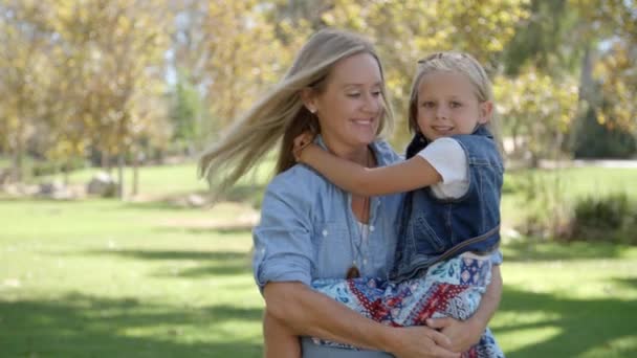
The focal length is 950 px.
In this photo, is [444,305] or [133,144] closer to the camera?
[444,305]

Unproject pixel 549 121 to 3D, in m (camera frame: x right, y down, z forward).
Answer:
(4.42, -1.09, 18.23)

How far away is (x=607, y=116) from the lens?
1672 centimetres

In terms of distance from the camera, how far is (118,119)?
36500 mm

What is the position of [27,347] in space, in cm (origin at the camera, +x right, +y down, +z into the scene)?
(-258, 149, 848)

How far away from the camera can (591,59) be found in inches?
2211

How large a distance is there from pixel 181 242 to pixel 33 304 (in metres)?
8.22

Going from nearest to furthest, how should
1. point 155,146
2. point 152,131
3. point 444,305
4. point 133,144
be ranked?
point 444,305
point 133,144
point 152,131
point 155,146

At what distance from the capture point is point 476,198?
2986 millimetres

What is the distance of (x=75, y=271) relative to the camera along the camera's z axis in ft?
46.3

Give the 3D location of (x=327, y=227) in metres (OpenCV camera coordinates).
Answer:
(0.03, 0.15, 3.02)

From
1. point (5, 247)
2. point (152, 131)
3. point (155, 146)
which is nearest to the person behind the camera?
point (5, 247)

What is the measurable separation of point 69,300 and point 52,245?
286 inches

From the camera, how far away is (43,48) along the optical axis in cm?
4197

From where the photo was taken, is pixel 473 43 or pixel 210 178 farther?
pixel 473 43

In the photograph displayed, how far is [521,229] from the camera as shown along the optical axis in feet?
65.4

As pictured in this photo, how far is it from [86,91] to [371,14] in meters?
21.9

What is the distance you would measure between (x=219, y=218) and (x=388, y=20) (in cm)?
1059

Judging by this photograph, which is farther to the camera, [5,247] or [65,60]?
[65,60]

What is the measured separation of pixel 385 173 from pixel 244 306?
26.1 ft

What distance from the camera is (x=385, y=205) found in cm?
320

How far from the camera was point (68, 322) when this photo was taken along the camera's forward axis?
32.2 ft

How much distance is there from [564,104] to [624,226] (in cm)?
331
